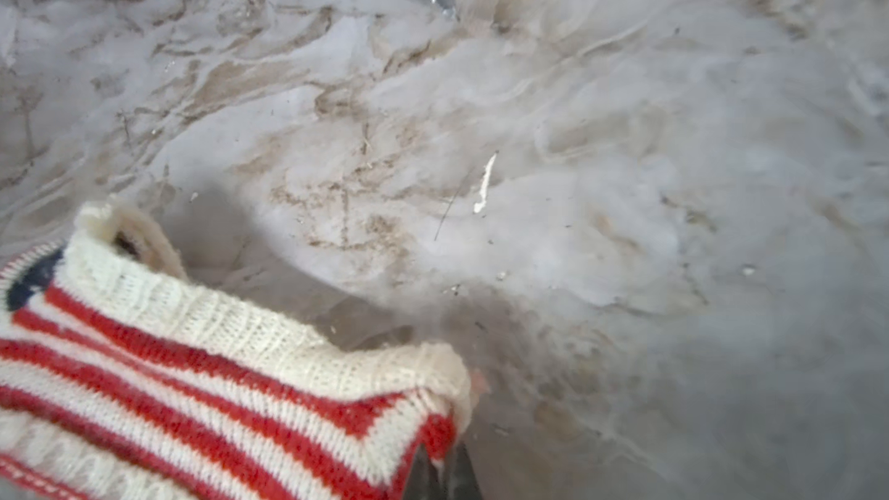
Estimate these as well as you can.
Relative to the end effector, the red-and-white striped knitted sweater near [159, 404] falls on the left.
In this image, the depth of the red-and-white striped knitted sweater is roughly 122 millimetres.
